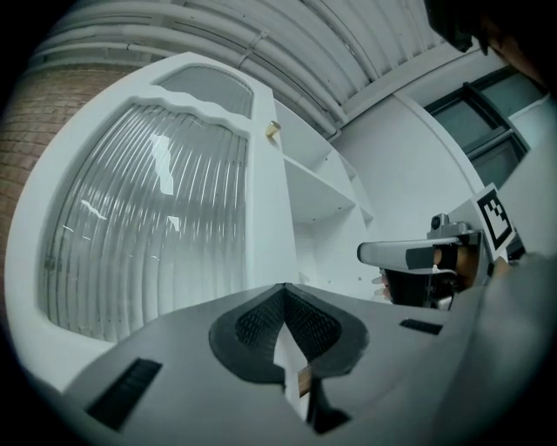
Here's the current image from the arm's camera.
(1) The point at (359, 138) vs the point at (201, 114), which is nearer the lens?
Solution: the point at (201, 114)
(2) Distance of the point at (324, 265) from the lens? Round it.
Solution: Around 50 centimeters.
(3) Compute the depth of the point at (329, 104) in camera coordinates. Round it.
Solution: About 78 centimeters from the camera.
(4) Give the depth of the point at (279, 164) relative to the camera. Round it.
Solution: That's 18 centimeters.
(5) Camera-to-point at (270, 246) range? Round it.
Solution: It's about 13 centimeters away.
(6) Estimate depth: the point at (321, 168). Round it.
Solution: Its depth is about 60 centimeters.
